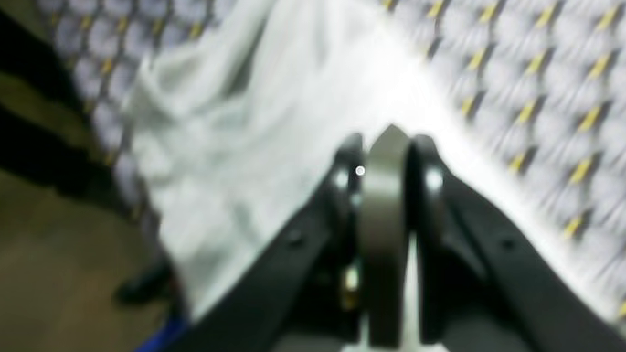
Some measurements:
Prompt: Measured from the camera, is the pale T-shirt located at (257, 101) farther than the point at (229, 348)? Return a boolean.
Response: true

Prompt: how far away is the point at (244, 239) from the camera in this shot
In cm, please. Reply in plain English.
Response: The camera is separated from the point at (244, 239) by 25.3 cm.

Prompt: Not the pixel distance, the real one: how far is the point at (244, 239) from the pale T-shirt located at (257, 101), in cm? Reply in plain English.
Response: The pale T-shirt located at (257, 101) lies at a distance from the point at (244, 239) of about 7.1 cm.

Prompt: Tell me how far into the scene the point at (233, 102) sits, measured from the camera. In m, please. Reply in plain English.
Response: The estimated depth of the point at (233, 102) from the camera is 0.276 m.

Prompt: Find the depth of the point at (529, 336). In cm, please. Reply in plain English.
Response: The camera sees the point at (529, 336) at a depth of 6.0 cm.

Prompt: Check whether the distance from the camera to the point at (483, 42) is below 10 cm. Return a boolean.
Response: false

